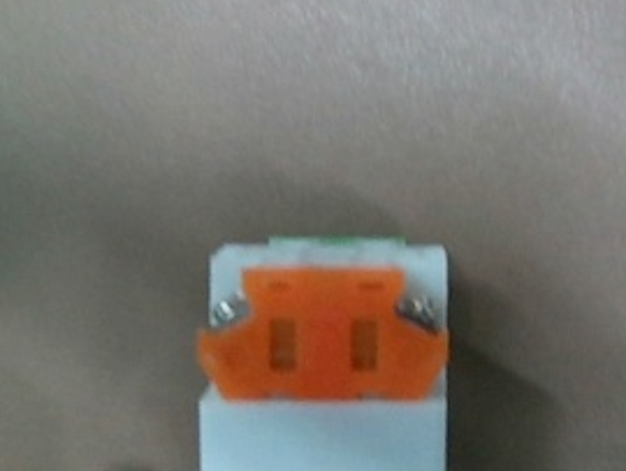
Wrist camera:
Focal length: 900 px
Along the camera's viewing axis, the spot at pixel (49, 462) is 6.7 inches out.
The z-distance from the camera to the spot at pixel (365, 226) is 6.2 inches.
The distance between the lens and the spot at pixel (172, 467) is 6.7 inches.
In camera coordinates, the spot at pixel (279, 105) has a depth of 6.2 inches.
The distance between the camera and the spot at pixel (68, 119) comes out to 6.3 inches.
The distance between the lens and the spot at pixel (335, 66) is 6.1 inches.
The 3D distance between the spot at pixel (365, 226) and the spot at pixel (335, 66) comes to 1.1 inches.
